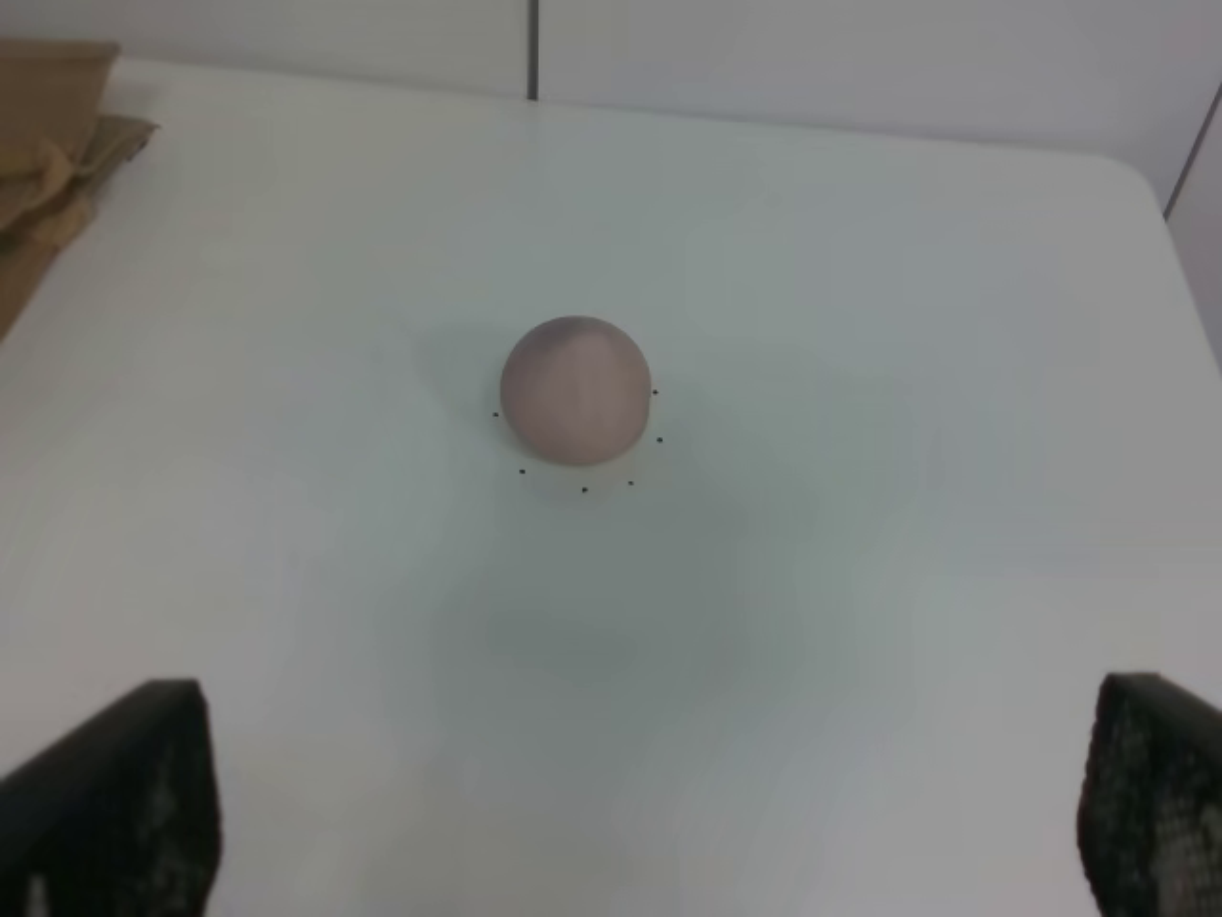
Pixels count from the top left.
Q: Would the peach at column 577, row 392 make it through a 3 centimetres-wide passage?
A: no
Q: Which is nearer to us in this shot, the bag at column 50, row 134 or the peach at column 577, row 392? Tell me briefly.
A: That's the peach.
Q: Estimate the true distance between the peach at column 577, row 392 and the bag at column 50, row 134. Tell me briefly.
A: Straight line: 34.1 centimetres.
